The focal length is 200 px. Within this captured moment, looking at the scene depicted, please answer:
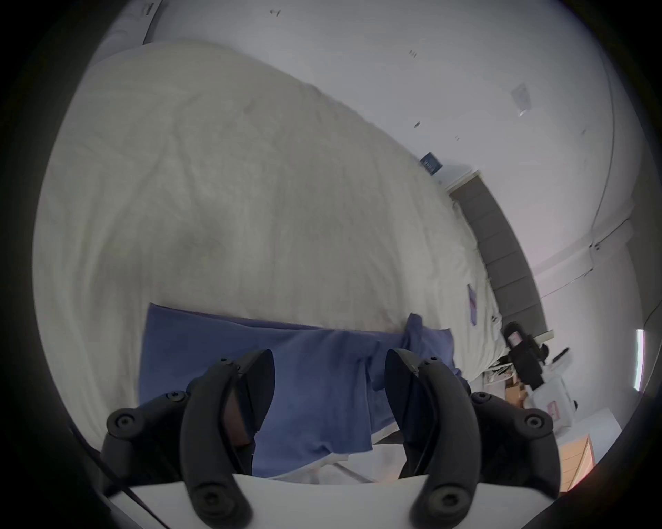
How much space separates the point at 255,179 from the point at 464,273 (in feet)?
2.48

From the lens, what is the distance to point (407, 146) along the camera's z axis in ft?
3.37

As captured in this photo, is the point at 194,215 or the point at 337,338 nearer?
the point at 194,215

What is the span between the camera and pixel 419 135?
3.128ft

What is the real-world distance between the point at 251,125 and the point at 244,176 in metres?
0.13

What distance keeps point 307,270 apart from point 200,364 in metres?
0.14

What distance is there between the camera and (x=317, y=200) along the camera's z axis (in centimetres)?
27.0

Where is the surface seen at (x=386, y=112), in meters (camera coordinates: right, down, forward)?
(0.301, -0.844, 0.834)

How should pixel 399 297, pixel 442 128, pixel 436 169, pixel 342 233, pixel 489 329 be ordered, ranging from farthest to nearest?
pixel 436 169
pixel 442 128
pixel 489 329
pixel 399 297
pixel 342 233

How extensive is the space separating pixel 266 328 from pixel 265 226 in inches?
4.17

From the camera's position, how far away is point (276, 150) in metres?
0.26

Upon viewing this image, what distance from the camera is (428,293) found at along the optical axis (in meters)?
0.38

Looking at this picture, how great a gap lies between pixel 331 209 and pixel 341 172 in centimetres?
11.8

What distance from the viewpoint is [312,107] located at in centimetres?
43.8

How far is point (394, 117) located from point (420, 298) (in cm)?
104.6

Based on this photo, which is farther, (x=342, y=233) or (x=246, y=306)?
(x=342, y=233)

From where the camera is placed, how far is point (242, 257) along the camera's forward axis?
172mm

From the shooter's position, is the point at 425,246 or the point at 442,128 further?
the point at 442,128

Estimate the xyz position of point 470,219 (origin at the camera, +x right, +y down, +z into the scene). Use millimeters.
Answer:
(908, -299, 1055)

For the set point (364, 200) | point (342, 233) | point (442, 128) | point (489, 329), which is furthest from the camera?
point (442, 128)

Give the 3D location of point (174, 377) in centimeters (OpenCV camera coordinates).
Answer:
(-12.6, 9.0, 10.6)

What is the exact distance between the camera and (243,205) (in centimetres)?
19.1

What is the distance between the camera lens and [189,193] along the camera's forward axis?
15.5 centimetres
